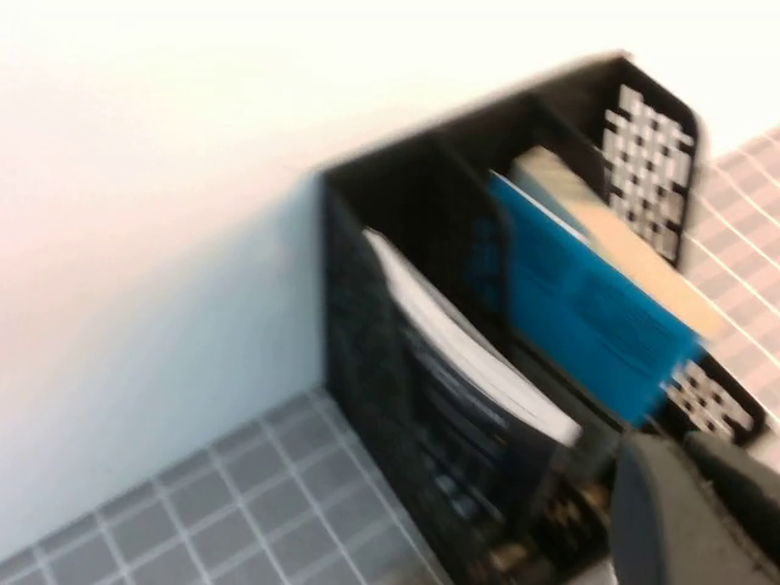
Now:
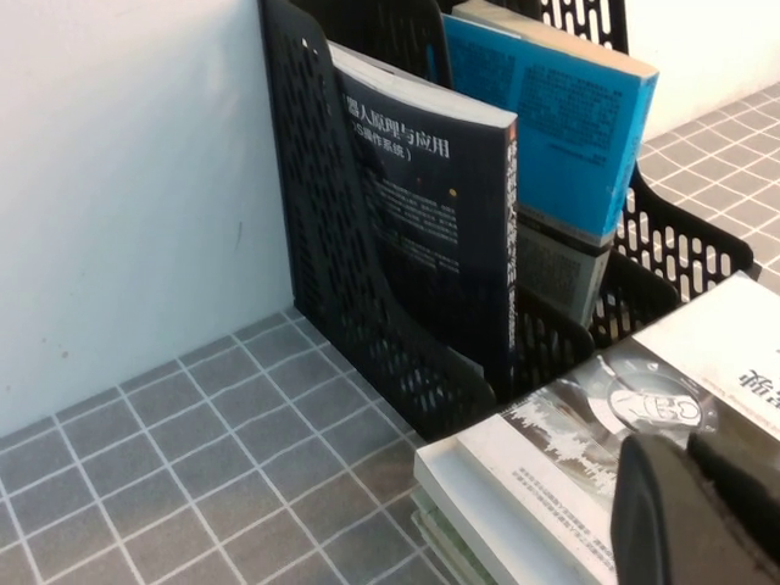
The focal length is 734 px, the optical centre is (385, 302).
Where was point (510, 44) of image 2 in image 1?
[574, 246]
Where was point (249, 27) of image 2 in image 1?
[304, 200]
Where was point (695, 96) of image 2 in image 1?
[736, 130]
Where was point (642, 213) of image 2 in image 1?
hidden
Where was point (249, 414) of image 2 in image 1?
[278, 521]
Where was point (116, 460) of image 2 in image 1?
[159, 568]
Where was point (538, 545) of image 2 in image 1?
out of view
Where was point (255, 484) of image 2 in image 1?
out of view
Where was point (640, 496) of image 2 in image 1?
on the gripper
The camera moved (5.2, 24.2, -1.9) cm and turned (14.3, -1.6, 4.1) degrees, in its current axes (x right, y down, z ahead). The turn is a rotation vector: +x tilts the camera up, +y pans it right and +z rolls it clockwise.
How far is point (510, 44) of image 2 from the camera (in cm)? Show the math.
In image 1: (574, 246)
Lens distortion: small
Corrected for the turn = (574, 246) rotated by (-14.3, 1.6, -4.1) degrees = (600, 416)
Disparity in y = 416 - 44 = 372 px
Pixels from centre = 416 - 302 = 114 px
Depth = (focal length * move down - pixels from centre * move ahead) / disparity = (734 * 24.2 - 114 * (-1.9)) / 372 = (17762.8 - (-216.6)) / 372 = 17979.4 / 372 = 48.3 cm
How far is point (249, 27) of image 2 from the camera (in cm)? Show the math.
In image 1: (304, 200)
Lens distortion: small
Corrected for the turn = (304, 200) rotated by (-14.3, 1.6, -4.1) degrees = (324, 389)
Disparity in y = 389 - 27 = 362 px
Pixels from centre = 389 - 302 = 87 px
Depth = (focal length * move down - pixels from centre * move ahead) / disparity = (734 * 24.2 - 87 * (-1.9)) / 362 = (17762.8 - (-165.3)) / 362 = 17928.1 / 362 = 49.5 cm
